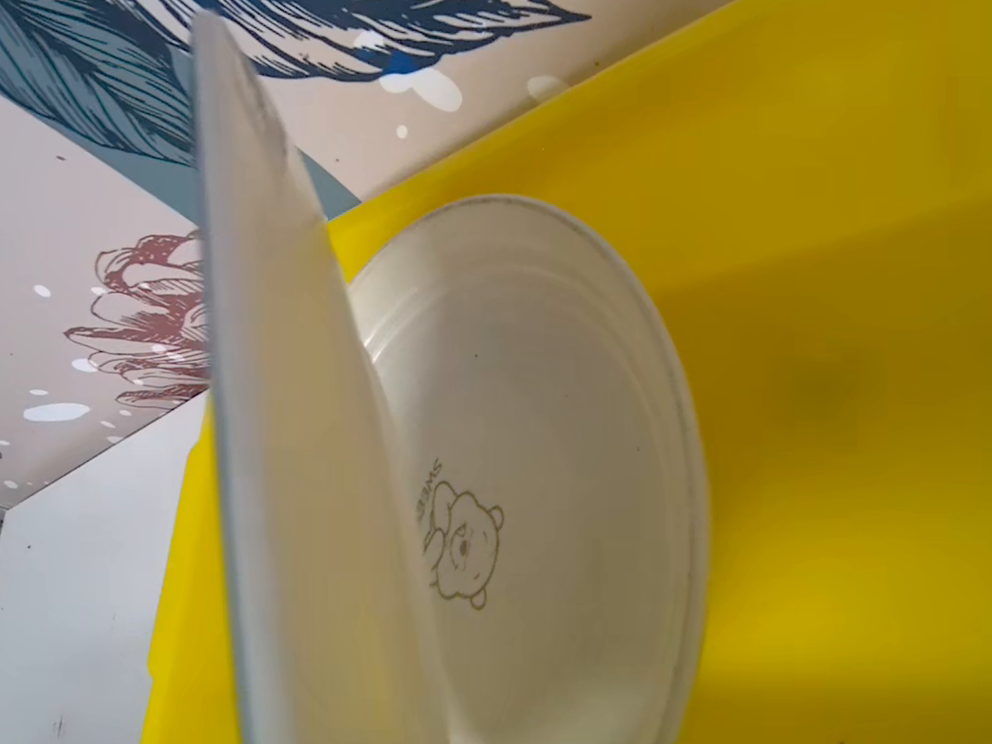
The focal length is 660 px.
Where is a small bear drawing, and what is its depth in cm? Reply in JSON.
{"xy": [463, 526], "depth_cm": 20.4}
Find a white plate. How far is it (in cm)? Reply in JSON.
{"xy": [514, 336], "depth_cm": 18.9}
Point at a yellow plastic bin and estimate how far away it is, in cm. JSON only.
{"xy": [969, 190], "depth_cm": 19.2}
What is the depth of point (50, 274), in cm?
42.0
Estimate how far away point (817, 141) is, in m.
0.185
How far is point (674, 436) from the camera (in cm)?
13.4
